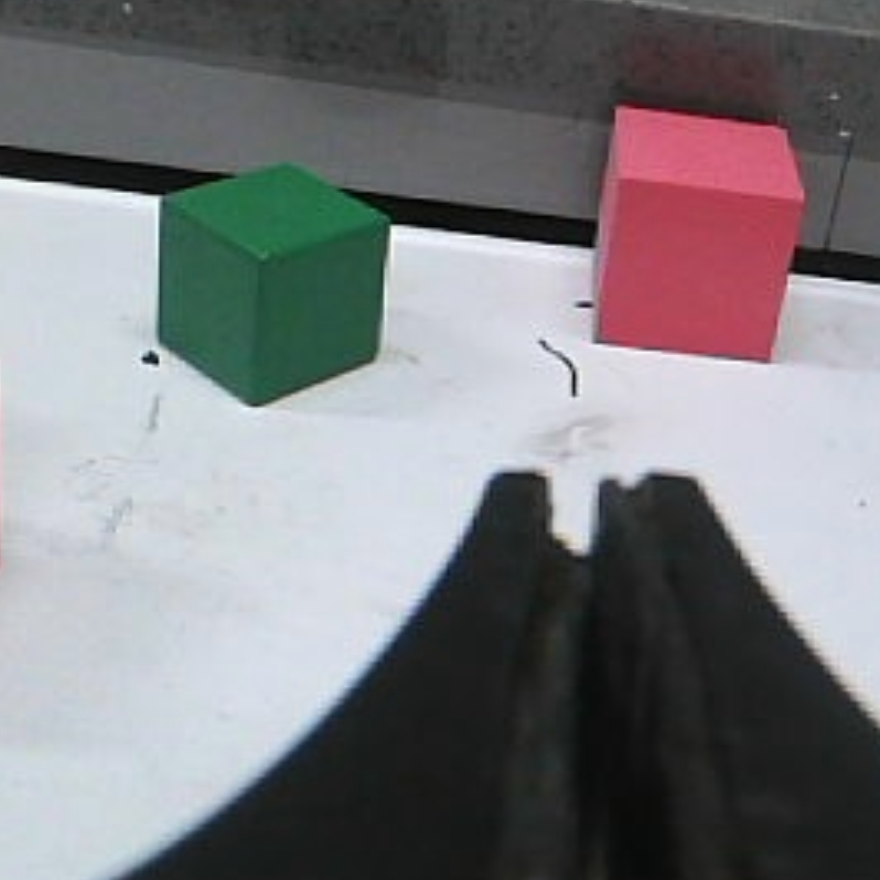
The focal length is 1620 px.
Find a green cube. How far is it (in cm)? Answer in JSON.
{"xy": [272, 263], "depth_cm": 44.5}
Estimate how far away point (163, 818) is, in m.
0.325
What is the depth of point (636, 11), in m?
0.548
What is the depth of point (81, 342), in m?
0.479
